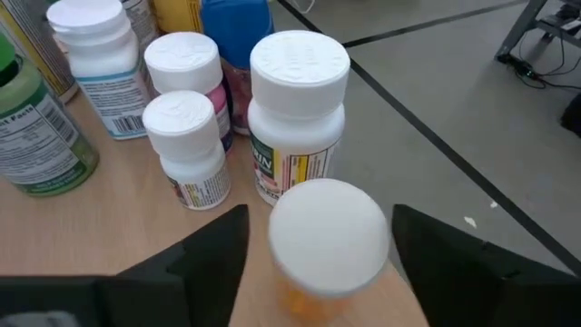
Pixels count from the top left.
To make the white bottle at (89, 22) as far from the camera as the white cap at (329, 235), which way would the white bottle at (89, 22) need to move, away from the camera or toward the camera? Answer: Toward the camera
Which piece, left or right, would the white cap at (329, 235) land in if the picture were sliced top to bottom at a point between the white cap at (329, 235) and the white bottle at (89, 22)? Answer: Right
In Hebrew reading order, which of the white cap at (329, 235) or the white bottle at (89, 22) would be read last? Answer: The white bottle
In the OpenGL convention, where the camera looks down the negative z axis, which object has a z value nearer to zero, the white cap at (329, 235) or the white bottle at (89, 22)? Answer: The white cap
